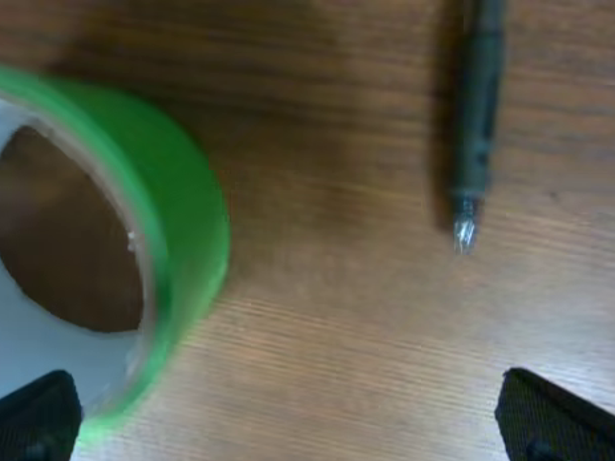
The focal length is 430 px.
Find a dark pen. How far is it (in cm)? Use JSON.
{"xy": [484, 31], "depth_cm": 11.6}
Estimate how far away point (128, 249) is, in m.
0.146
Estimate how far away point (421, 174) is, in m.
0.131
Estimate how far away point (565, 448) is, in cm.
7.4
